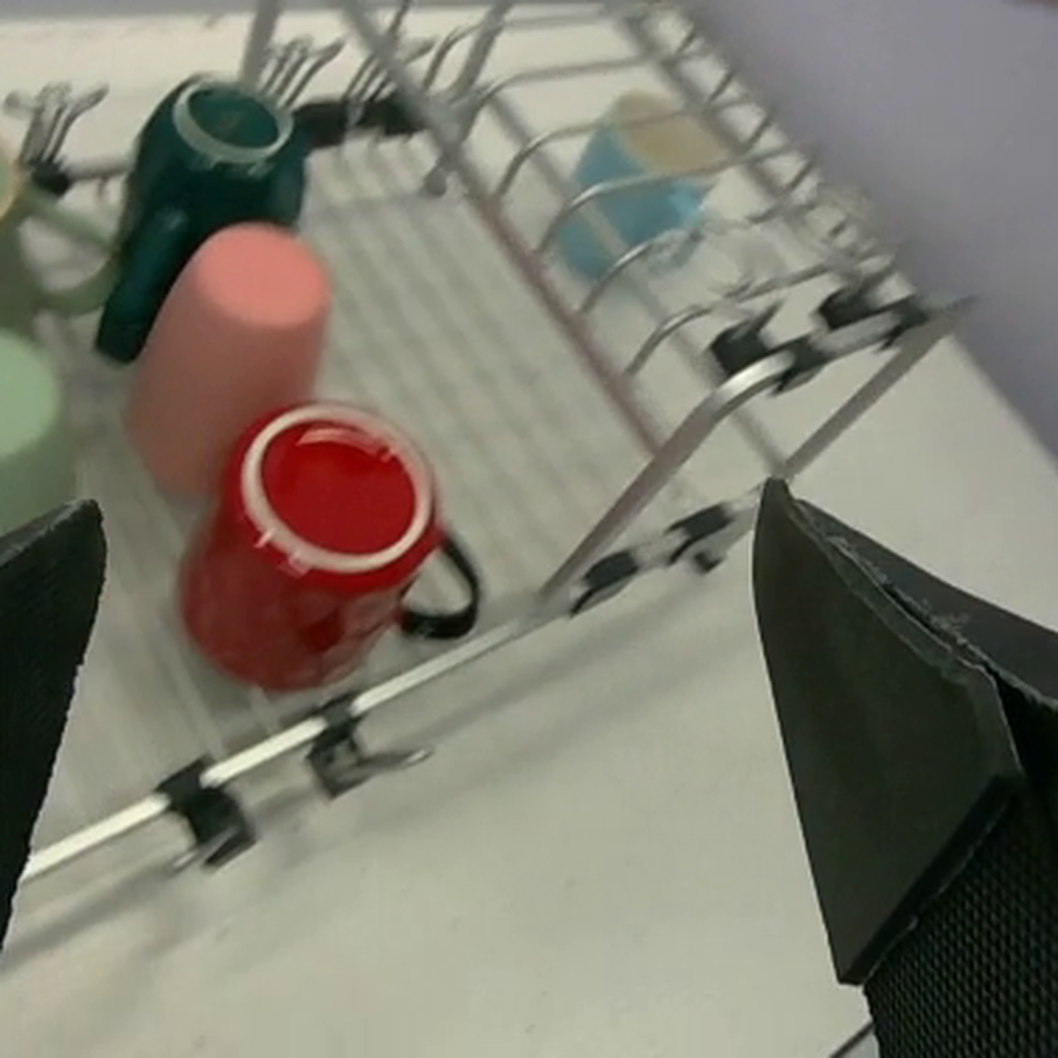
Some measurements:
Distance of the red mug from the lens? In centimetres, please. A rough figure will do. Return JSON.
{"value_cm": 38}
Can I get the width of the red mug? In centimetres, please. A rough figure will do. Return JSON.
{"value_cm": 10}
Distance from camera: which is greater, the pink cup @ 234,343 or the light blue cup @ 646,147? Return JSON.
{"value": "light blue cup"}
